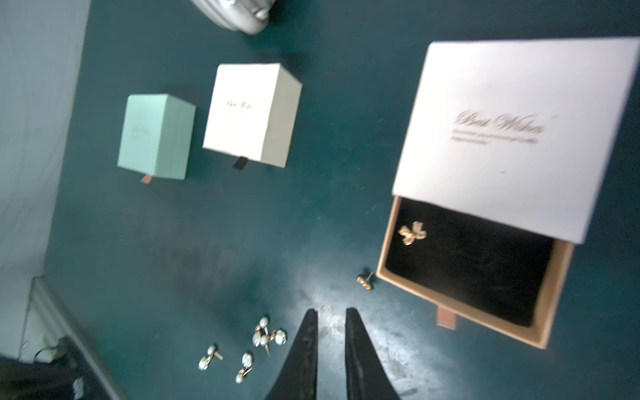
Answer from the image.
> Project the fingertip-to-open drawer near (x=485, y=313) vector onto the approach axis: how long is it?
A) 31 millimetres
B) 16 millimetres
A
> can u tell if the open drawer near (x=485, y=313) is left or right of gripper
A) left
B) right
B
